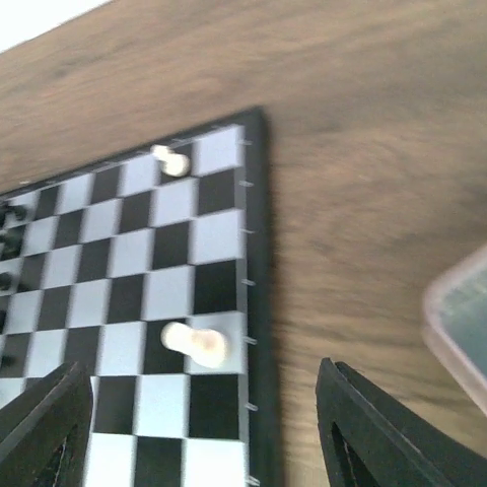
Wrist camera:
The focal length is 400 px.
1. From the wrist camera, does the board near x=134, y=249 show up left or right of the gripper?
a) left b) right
a
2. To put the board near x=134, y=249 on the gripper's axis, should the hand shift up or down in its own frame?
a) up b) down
b
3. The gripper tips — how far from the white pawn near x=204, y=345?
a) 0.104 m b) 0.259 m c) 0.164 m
a
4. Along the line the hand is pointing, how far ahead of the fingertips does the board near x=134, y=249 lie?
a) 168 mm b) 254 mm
a
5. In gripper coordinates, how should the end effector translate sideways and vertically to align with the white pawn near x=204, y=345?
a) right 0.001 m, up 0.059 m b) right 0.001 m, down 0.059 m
b
